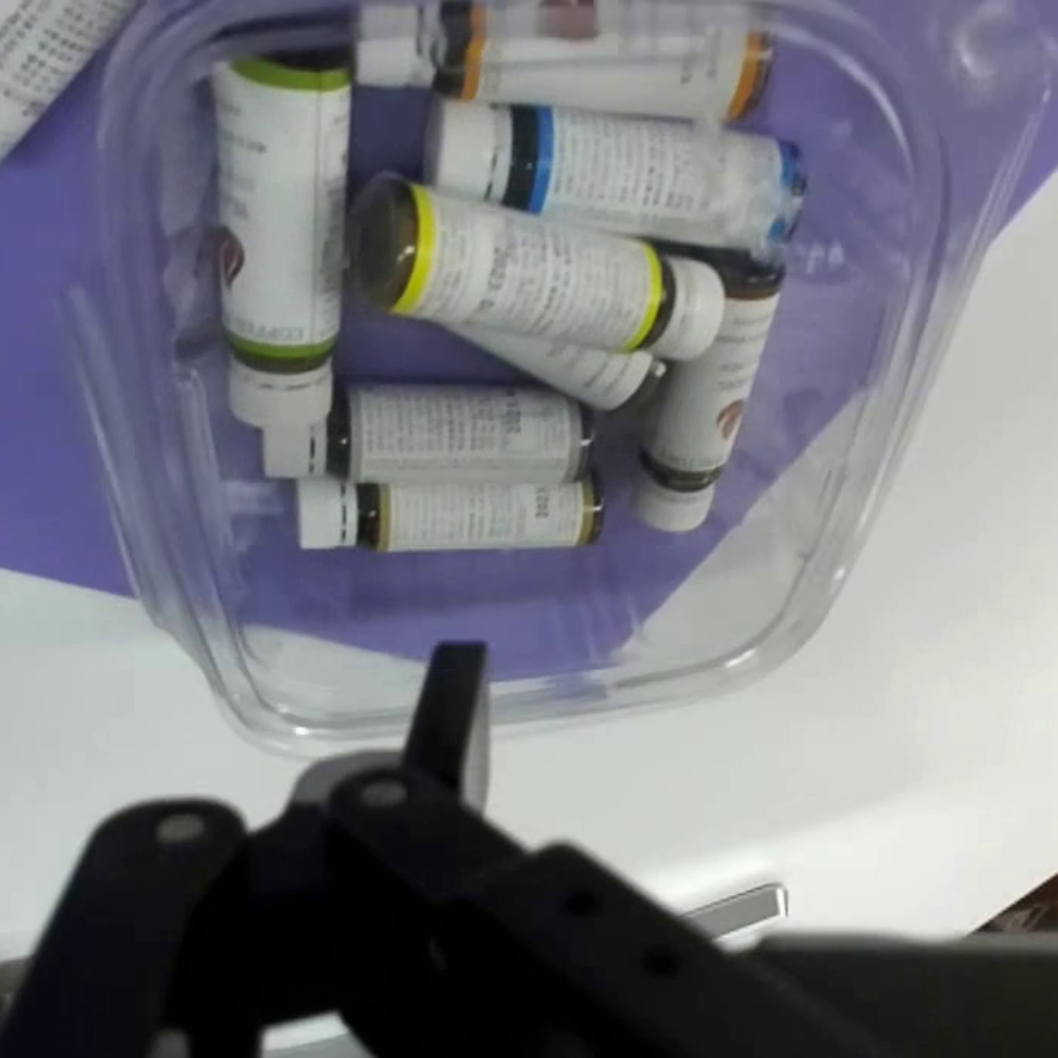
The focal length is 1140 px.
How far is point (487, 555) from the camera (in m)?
0.334
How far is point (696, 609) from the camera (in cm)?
37.5
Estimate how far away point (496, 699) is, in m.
0.389
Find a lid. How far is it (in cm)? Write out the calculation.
Position in the image: (687, 338)
Endpoints: (680, 359), (698, 262)
Apparent span = √((698 - 680)² + (359 - 262)²) = 99 px
True span ≈ 2.1 cm
Depth = focal length · true span / apparent span = 1140 · 2.1 / 99 = 24.2 cm
